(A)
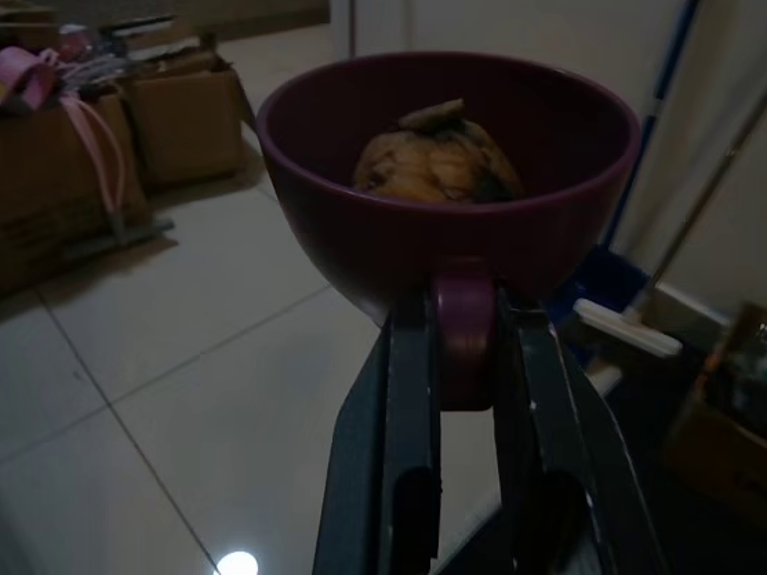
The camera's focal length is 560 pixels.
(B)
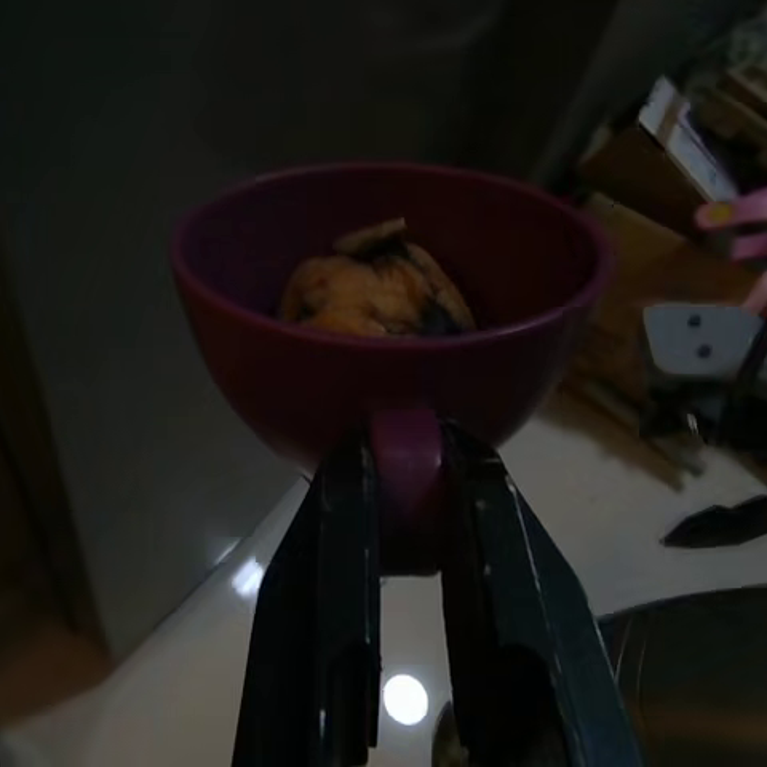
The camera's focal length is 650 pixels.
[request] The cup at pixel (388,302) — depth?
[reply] ~13.5 cm
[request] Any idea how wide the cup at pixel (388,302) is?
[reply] ~7.9 cm
